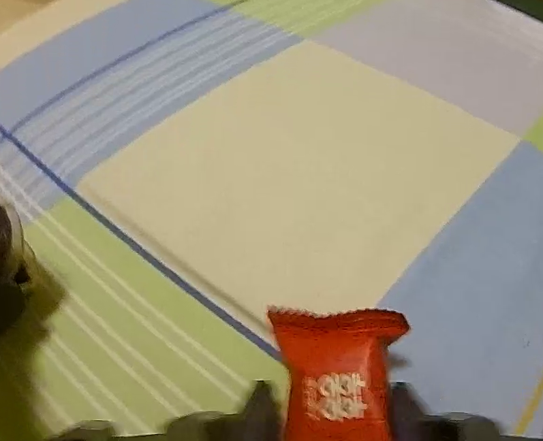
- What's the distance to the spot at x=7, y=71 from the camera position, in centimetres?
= 30.2
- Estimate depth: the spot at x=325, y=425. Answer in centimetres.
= 12.3
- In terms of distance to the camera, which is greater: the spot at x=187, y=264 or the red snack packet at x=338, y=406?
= spot at x=187, y=264
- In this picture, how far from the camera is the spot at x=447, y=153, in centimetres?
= 23.8
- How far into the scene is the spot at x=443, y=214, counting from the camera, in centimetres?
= 21.2
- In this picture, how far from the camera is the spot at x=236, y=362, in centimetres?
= 17.2
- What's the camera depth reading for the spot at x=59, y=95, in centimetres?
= 27.8
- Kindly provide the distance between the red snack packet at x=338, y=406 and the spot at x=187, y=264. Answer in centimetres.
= 9.5
